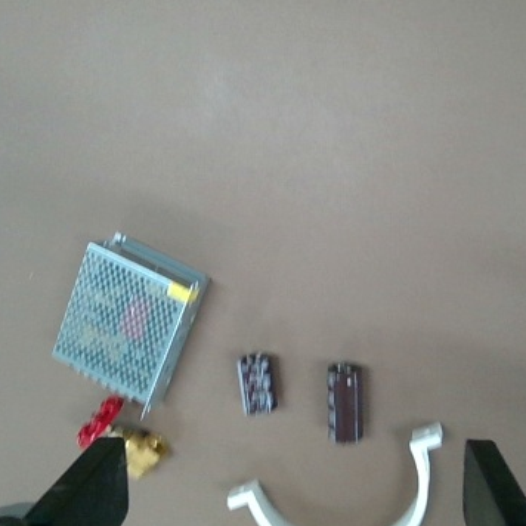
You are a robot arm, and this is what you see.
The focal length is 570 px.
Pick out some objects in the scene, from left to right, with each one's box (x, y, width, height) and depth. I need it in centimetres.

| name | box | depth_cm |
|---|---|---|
| red plastic part | [77, 396, 47, 53] | 50.3 |
| black cylindrical capacitor | [328, 362, 35, 81] | 47.1 |

